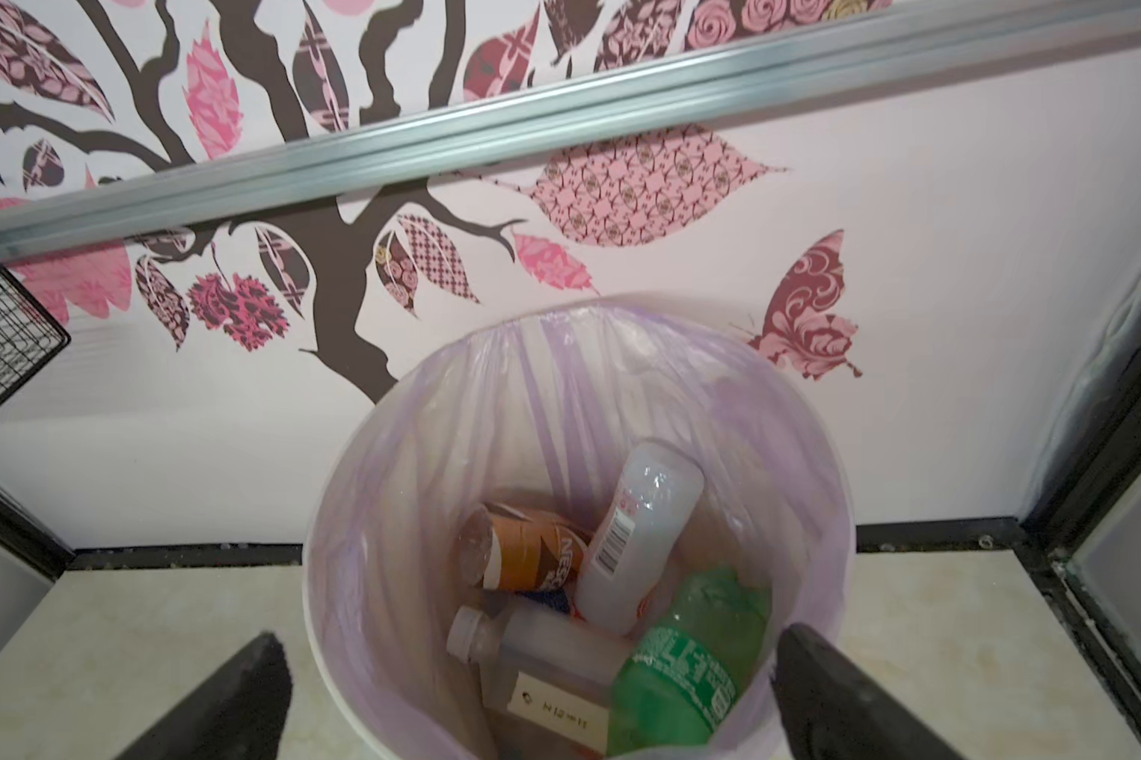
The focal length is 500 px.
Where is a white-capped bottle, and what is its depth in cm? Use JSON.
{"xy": [662, 482], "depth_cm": 34.6}
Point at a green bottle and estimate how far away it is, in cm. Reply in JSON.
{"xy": [687, 672], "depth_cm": 27.2}
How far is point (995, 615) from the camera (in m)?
0.425
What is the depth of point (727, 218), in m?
0.365
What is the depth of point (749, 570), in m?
0.321
